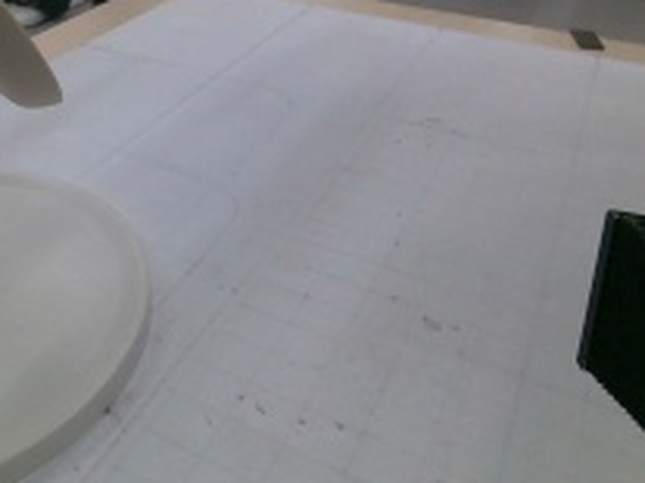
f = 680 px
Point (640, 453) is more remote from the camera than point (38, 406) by 3.8 centimeters.
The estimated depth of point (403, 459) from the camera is 26.1 centimeters.
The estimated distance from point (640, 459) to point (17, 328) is 24.4 centimeters.
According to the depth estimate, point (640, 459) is 27.7 centimeters from the camera.
